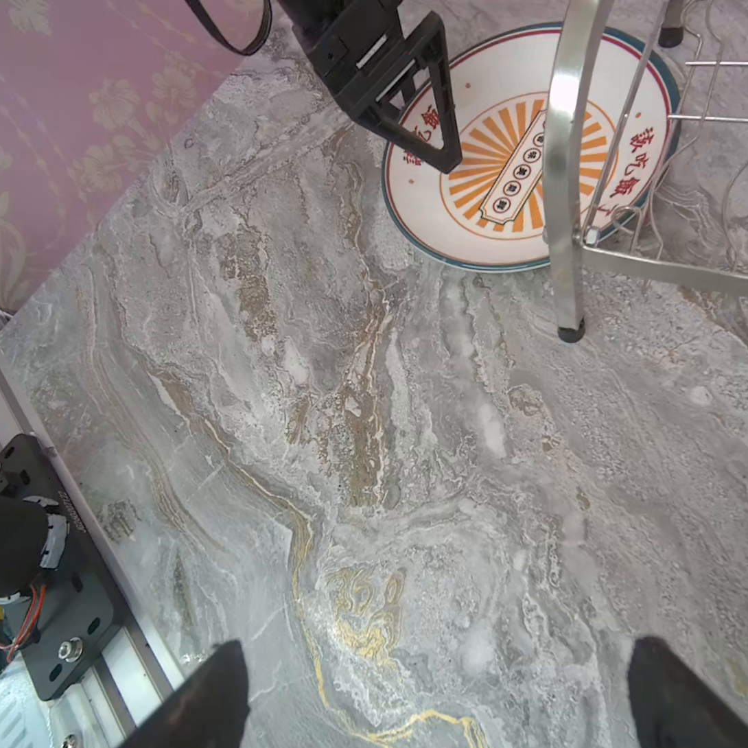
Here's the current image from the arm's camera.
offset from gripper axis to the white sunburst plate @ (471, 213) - Right: 25 millimeters / up: 54 millimeters.
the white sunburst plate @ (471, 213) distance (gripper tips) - 301 millimeters.
